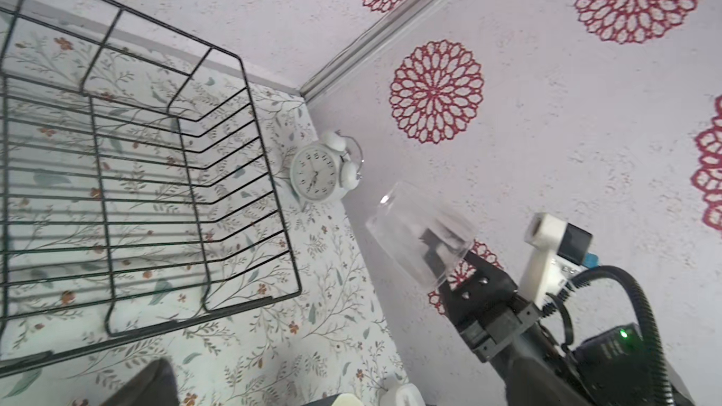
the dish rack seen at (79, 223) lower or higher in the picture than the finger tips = higher
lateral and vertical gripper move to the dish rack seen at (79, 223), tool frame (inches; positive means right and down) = [-10.9, 4.8]
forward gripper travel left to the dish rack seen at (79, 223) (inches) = 10.0
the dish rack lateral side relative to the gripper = left
